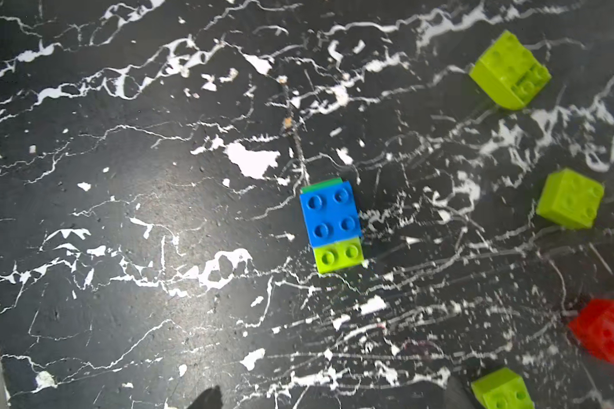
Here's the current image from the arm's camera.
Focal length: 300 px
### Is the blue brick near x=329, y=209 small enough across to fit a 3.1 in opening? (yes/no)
Yes

